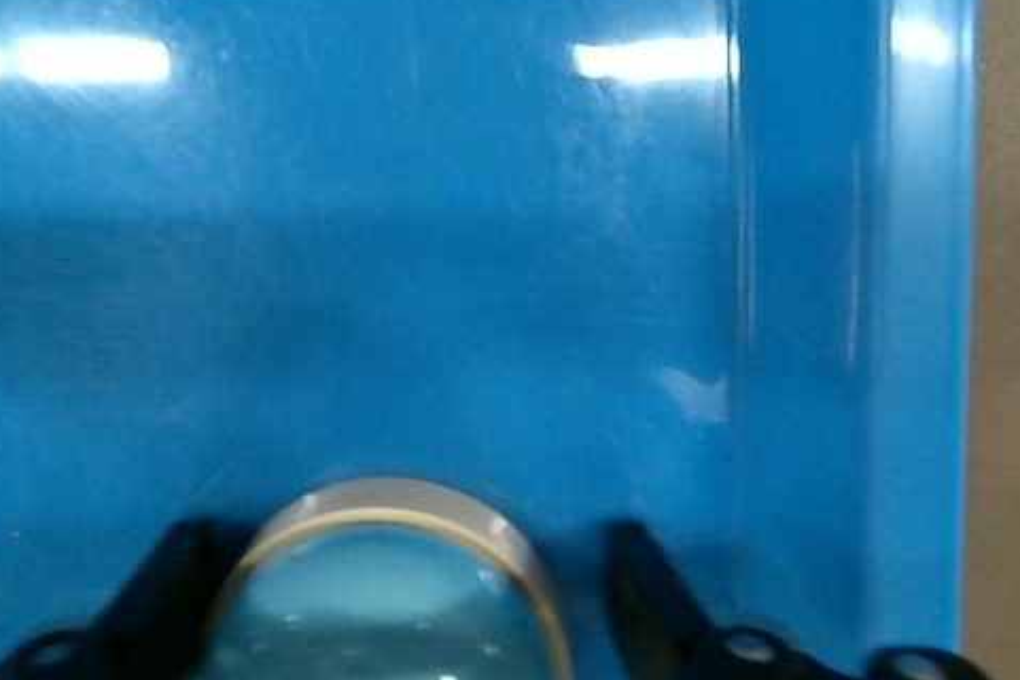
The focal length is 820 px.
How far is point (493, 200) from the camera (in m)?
0.139
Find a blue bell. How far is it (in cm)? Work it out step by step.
Pixel: (387, 602)
Endpoints: (210, 613), (558, 613)
Size in pixels = 558 - 210 = 348 px
True size ≈ 5.5 cm
Depth = focal length · true size / size in pixels = 820 · 5.5 / 348 = 13.0 cm
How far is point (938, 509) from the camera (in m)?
0.113
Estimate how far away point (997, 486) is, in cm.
14.4
